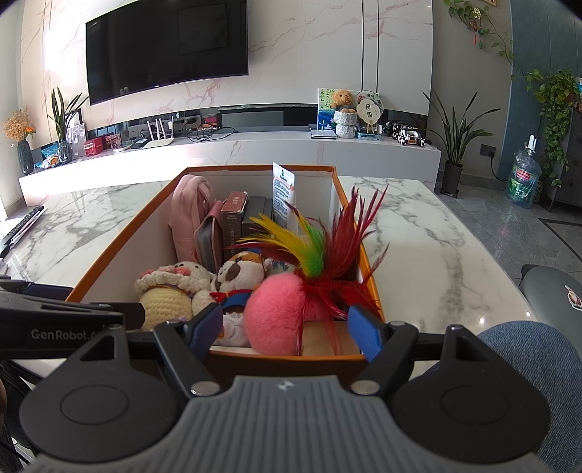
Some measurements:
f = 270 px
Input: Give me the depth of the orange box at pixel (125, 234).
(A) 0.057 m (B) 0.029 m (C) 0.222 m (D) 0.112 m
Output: (C)
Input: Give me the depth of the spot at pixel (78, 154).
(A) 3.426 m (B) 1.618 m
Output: (B)
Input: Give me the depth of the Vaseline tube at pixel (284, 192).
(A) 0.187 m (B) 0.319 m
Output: (B)
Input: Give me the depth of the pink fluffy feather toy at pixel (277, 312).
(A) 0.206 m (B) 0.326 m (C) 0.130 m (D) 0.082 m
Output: (A)
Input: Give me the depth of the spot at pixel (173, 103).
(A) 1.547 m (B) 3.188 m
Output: (A)
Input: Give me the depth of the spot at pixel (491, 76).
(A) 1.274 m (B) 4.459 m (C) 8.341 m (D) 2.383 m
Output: (A)
